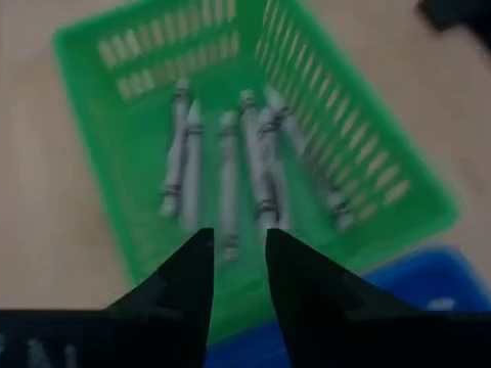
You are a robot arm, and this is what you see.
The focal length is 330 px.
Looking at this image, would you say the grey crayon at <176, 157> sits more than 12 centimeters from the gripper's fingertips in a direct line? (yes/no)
No.
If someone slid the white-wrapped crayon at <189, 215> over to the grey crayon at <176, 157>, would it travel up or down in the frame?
Up.
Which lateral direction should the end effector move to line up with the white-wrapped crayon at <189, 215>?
Left.
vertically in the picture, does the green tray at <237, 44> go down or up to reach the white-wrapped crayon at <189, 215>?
Down.
